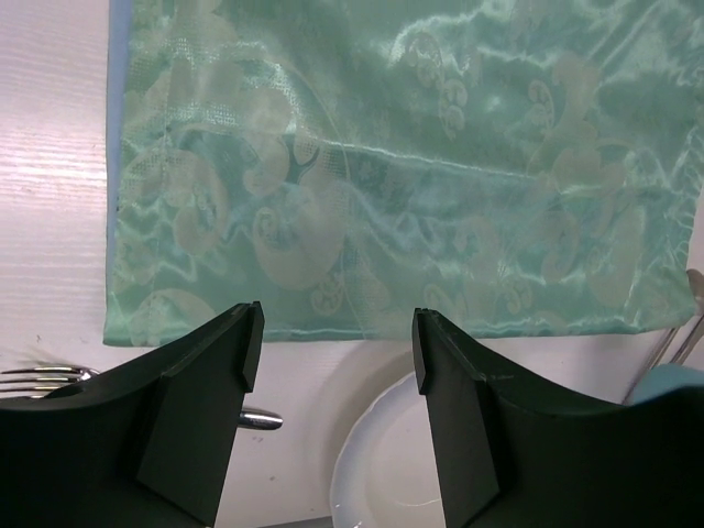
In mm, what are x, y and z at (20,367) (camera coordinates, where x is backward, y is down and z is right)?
(-284, 66, -220)

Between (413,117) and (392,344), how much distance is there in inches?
7.36

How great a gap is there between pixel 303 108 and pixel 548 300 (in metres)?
0.285

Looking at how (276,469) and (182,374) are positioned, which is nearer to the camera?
(182,374)

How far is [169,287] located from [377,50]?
0.744 ft

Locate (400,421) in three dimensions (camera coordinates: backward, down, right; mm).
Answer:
(-389, 139, 44)

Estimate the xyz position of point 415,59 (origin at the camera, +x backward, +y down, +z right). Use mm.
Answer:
(-326, -158, 48)

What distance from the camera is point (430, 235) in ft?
1.174

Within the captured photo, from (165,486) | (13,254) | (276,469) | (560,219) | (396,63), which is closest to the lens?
(165,486)

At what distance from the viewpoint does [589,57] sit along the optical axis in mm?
376

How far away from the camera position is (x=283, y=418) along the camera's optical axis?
1.156ft

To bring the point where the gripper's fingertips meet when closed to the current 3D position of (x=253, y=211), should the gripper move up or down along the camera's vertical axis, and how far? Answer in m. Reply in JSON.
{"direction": "up", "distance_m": 0.057}

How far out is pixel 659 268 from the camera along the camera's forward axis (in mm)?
453

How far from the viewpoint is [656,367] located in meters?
0.485

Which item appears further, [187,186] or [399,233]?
[399,233]

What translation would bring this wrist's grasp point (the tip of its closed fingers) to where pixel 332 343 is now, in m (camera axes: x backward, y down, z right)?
(-0.205, 0.045, -0.010)

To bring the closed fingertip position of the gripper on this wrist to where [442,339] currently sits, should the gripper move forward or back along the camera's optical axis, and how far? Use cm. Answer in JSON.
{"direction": "back", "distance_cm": 3.8}

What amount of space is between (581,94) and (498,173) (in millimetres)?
110

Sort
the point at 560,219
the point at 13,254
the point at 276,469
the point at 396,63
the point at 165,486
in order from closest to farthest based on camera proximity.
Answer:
the point at 165,486 < the point at 13,254 < the point at 396,63 < the point at 276,469 < the point at 560,219

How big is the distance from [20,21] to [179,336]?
212 millimetres

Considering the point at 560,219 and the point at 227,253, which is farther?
the point at 560,219

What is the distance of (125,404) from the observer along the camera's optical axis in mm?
68

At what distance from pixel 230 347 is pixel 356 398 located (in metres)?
0.267

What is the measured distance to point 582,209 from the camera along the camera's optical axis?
1.326 feet

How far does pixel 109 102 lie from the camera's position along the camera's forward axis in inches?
10.71

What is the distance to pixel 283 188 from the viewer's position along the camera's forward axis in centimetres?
31.2

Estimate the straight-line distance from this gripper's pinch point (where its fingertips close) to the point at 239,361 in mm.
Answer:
35
